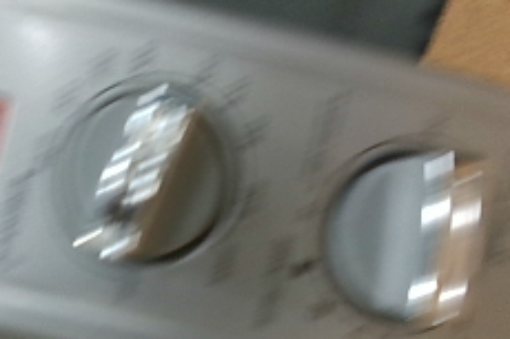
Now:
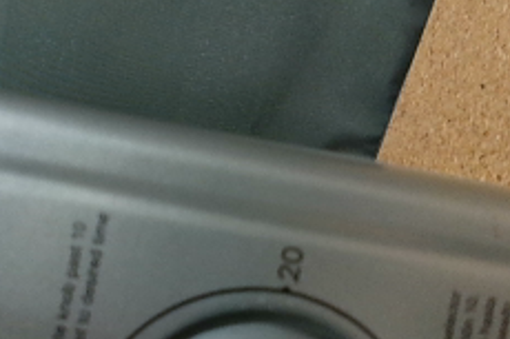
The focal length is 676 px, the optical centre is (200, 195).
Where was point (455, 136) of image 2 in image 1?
hidden
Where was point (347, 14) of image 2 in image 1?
[366, 28]
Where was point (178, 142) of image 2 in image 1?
[378, 62]
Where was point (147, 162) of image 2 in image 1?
[364, 70]
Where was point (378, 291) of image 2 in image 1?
[474, 142]
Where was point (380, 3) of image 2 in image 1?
[393, 21]
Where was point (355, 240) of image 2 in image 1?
[465, 115]
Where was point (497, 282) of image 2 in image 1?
out of view
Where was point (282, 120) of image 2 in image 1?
hidden
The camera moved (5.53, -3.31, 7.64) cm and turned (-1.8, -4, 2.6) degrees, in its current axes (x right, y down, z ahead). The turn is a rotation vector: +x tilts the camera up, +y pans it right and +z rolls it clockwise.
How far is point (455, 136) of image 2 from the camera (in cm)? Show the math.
Same point in image 1: hidden, so can't triangulate
Estimated depth ≈ 27.5 cm
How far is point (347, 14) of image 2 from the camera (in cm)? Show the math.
Same point in image 1: (366, 28)
Lens distortion: small
With the camera's turn undone = (366, 28) rotated by (1.8, 4, -2.6) degrees = (410, -7)
Parallax in x = 410 - 347 = 63 px
Pixels from centre = 410 - 200 = 210 px
Depth = (focal length * move right - pixels from centre * move ahead) / parallax = (676 * 5.53 - 210 * 7.64) / 63 = (3738.28 - 1604.4) / 63 = 2133.88 / 63 = 33.9 cm
